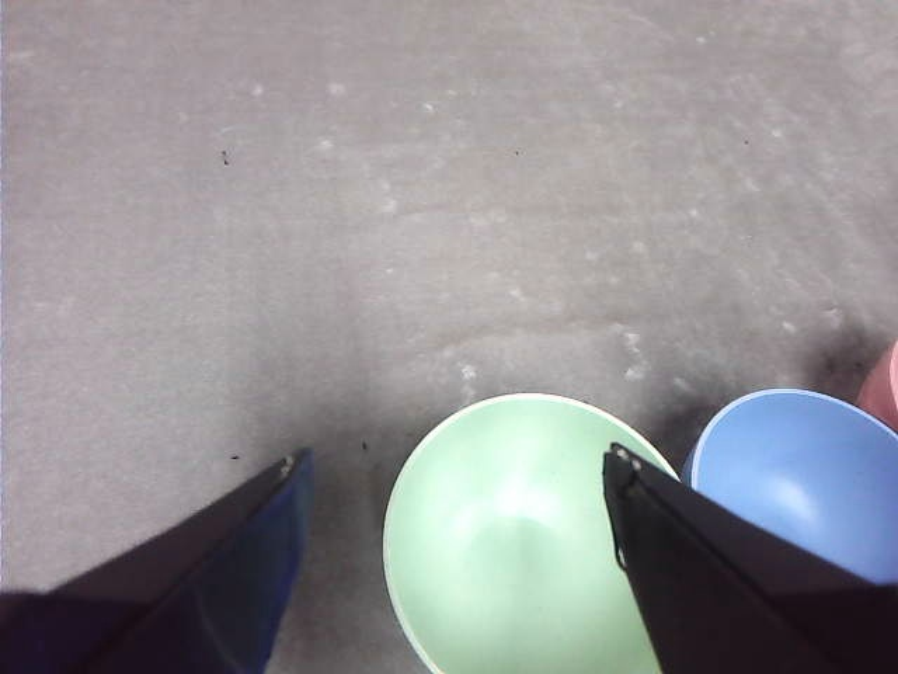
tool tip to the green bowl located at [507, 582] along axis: 16.0 cm
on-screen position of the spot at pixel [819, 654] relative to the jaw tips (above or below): below
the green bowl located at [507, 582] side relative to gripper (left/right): right
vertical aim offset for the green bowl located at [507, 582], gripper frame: down 17.1 cm
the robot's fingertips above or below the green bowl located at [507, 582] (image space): above
